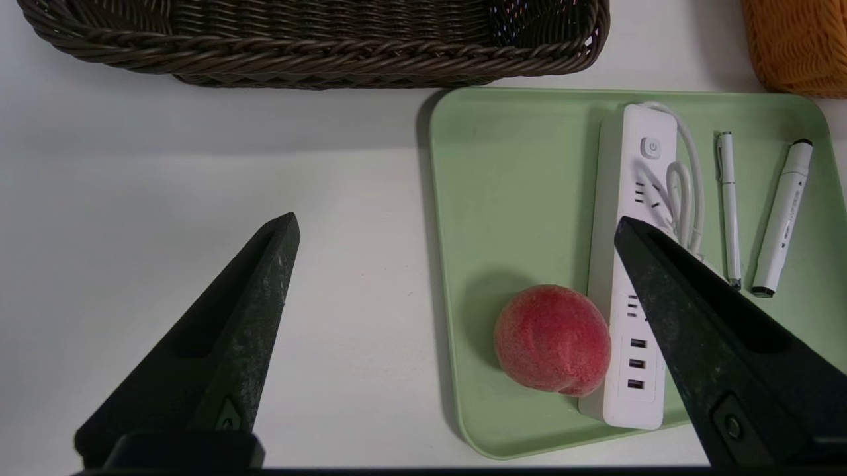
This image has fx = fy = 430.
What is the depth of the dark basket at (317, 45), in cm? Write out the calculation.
True span ~ 27.6 cm
Edges: (51, 45), (604, 45)
Span in the image = 604 - 51 = 553 px
Distance from the camera = focal length * true span / span in the image = 430 * 27.6 / 553 = 21.5 cm
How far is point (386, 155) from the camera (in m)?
0.313
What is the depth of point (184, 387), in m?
0.068
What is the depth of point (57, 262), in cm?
26.0
